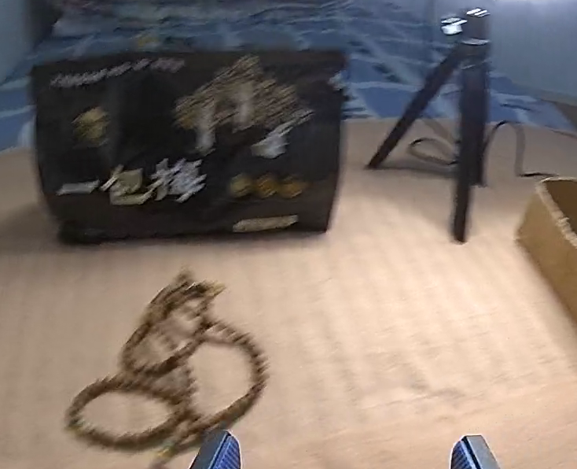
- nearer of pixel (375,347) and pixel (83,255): pixel (375,347)
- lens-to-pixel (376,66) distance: 0.84 m
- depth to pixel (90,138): 0.34 m
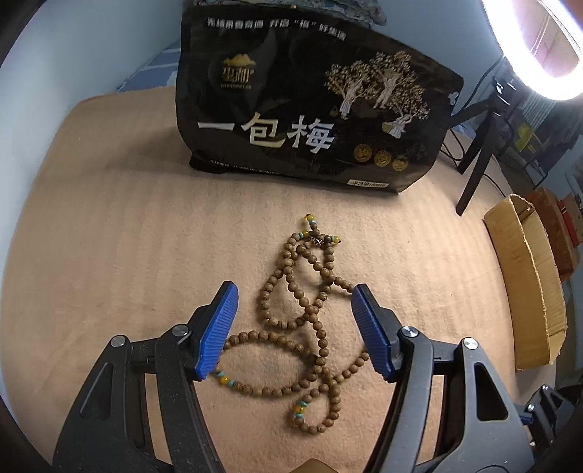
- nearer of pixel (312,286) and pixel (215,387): pixel (215,387)
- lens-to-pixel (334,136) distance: 0.17 m
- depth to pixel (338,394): 0.12 m
